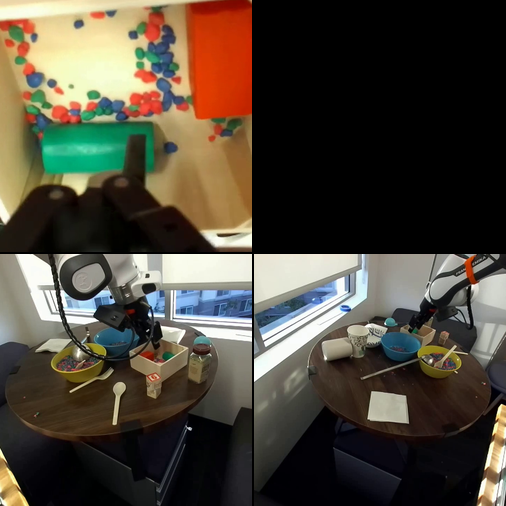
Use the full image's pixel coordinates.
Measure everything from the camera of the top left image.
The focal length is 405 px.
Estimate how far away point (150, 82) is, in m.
0.213
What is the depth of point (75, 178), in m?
0.235
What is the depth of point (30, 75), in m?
0.208
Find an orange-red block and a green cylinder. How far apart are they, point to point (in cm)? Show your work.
Orange-red block: pixel (228, 58), depth ≈ 17.2 cm
Green cylinder: pixel (76, 148), depth ≈ 21.8 cm
Gap across the image ≈ 8.4 cm
Depth gap = 21.8 - 17.2 = 4.6 cm
Total distance = √(gap across the image² + depth gap²) = √(8.4² + 4.6²) = 9.6 cm
